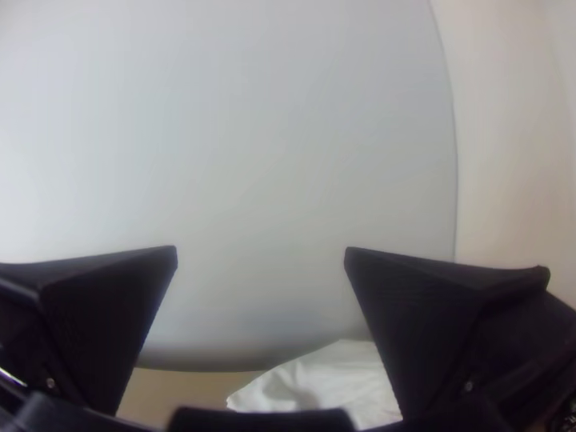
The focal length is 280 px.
Camera distance of the spot at pixel column 344, row 214? (in centimetres) A rough figure will do. Leave out the unit.
63
Depth reading at the spot at pixel column 170, row 190? (in centimetres) A rough figure will do. Leave out the unit.
57
Checking: how far is the spot at pixel column 235, row 331 from my camera right now? (in centimetres) A rough figure will do. Leave out the unit.
66
Tell me the distance from the camera to the spot at pixel column 112, row 17. (in centimetres) A rough figure will do. Leave out the unit.
45
